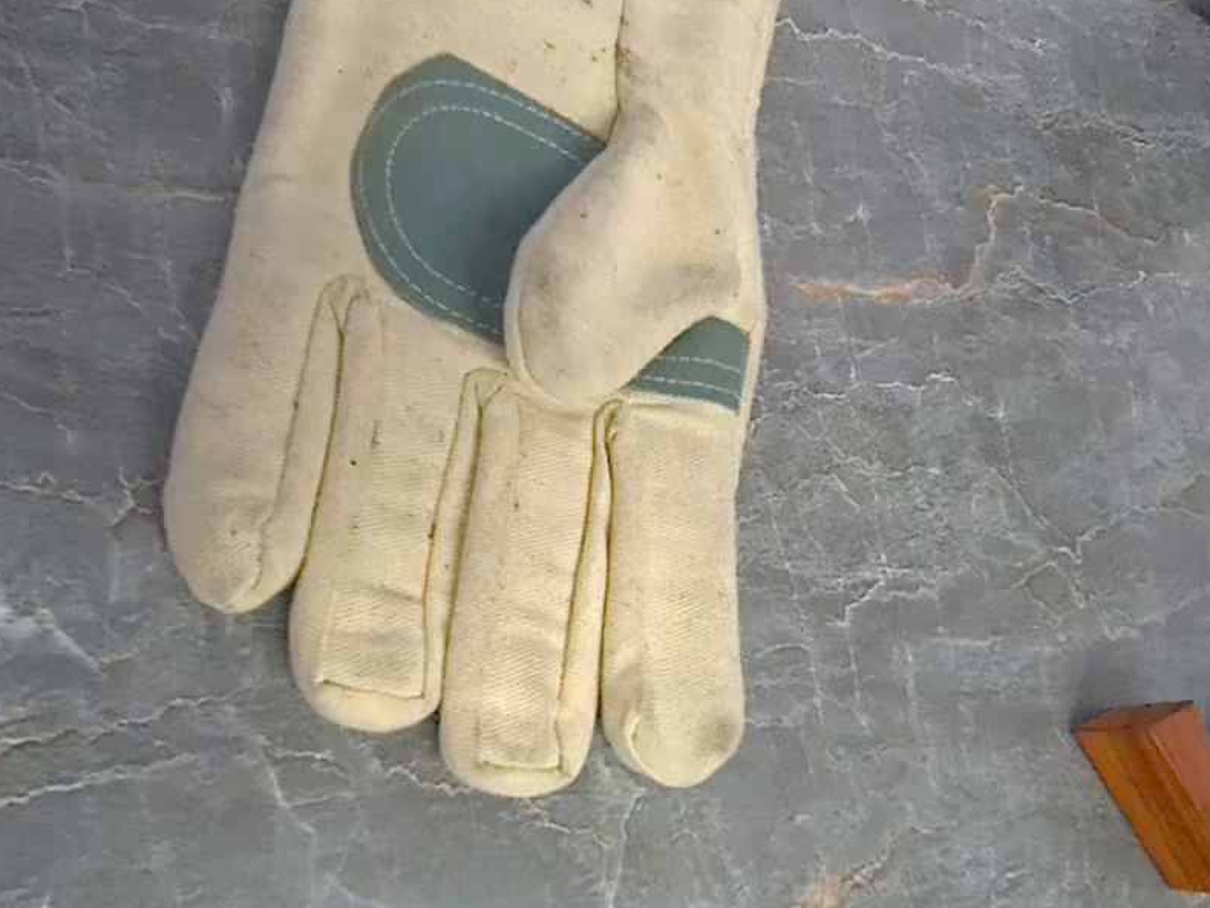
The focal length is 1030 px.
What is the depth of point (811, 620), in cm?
29.5
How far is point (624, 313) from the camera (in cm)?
25.4
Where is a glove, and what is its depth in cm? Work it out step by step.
Position in the image: (477, 359)
Edges: (233, 232), (758, 266)
Apparent span = √((758 - 233)² + (266 - 232)²) = 526 px
Physical span ≈ 13.1 cm
Depth = focal length × physical span / apparent span = 1030 × 13.1 / 526 = 25.7 cm
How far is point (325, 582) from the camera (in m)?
0.216
